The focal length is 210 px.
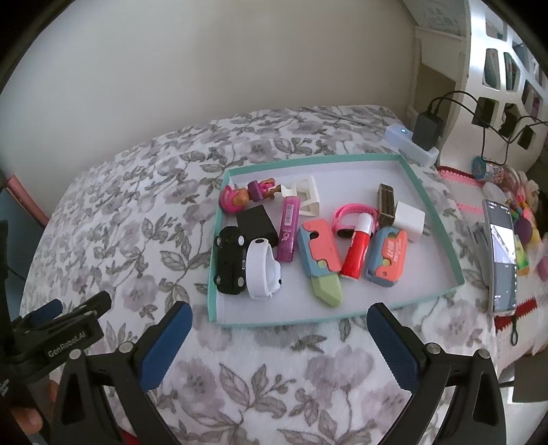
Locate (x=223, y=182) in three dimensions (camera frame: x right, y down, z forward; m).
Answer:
(-0.079, -0.086, 0.292)

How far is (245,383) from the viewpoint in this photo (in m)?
0.178

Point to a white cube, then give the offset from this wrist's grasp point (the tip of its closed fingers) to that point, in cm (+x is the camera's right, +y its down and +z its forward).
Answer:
(408, 219), offset (15.6, -6.3, 8.9)

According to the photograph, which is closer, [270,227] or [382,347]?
[382,347]

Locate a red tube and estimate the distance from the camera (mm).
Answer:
[356, 251], 207 mm

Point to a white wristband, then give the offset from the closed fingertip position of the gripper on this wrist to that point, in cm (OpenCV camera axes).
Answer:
(263, 270), offset (-1.4, -1.0, 6.5)

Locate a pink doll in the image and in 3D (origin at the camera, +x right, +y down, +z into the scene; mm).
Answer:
(236, 199), at (-51, -52, 258)

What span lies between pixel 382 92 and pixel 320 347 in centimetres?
61.9

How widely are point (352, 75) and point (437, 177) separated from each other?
0.349m

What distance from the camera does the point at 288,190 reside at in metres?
0.266

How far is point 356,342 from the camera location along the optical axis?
0.609 feet

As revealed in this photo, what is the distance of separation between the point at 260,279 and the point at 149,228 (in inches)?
9.40

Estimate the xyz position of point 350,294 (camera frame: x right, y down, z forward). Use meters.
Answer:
(0.078, 0.057, 0.212)

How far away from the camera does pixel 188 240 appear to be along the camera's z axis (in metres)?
0.285

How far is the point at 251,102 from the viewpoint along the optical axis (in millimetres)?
477

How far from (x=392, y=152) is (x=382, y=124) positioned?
11.4 centimetres

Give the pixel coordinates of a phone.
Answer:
(501, 257)

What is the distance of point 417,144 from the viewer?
29.1cm

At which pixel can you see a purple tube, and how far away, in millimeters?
[288,228], 239 millimeters

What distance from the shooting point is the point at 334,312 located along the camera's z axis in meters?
0.205

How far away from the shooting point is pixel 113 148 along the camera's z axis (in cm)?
54.0

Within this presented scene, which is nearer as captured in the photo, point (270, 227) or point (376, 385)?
point (376, 385)

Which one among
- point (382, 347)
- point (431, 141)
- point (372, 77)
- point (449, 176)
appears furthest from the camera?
point (372, 77)
